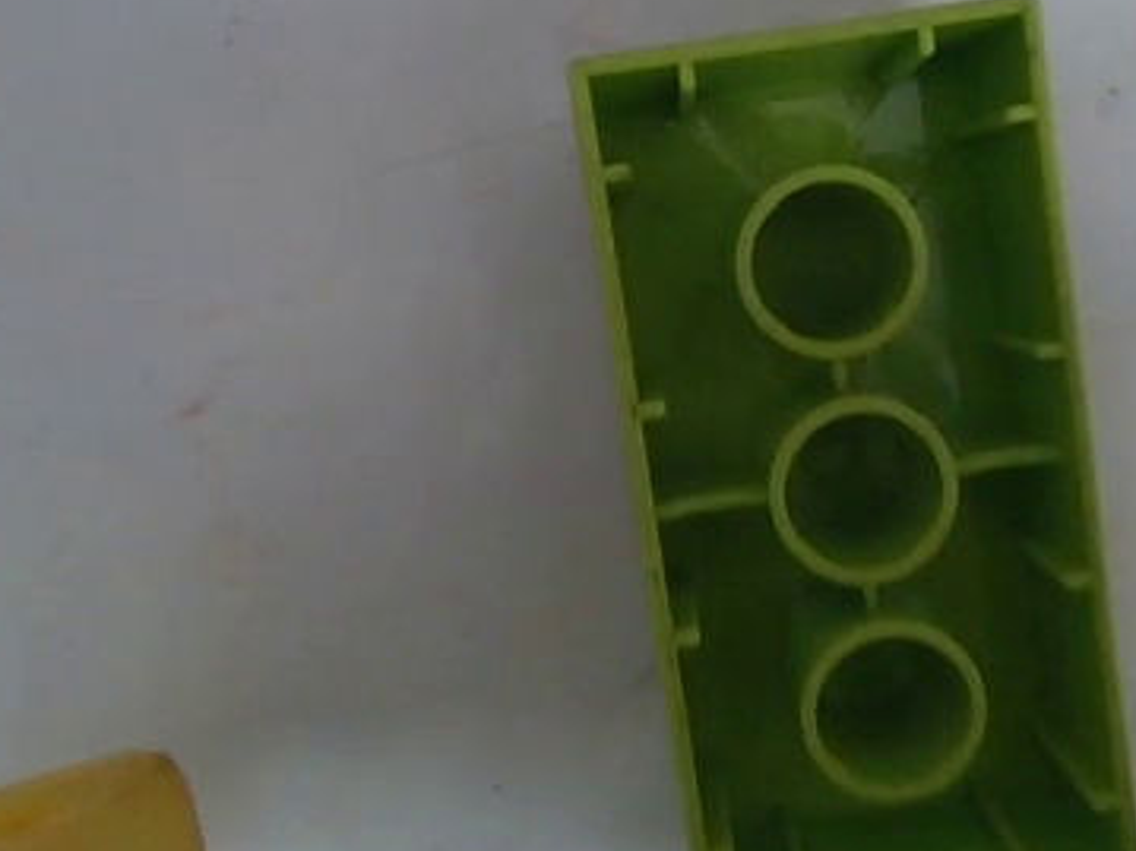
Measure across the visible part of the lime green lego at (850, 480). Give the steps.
True size ≈ 3.1 cm
Endpoints: (645, 511), (1086, 445)
Size in the image = sqrt((1086 - 645)^2 + (511 - 445)^2) = 446 px
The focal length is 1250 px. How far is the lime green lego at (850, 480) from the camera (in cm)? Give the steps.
Depth = focal length * true size / size in the image = 1250 * 3.1 / 446 = 8.7 cm
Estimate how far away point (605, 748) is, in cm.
11.0
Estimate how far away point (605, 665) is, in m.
0.109
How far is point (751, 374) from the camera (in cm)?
10.4
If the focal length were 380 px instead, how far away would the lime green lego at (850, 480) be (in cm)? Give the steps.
Depth = focal length * true size / size in the image = 380 * 3.1 / 446 = 2.6 cm
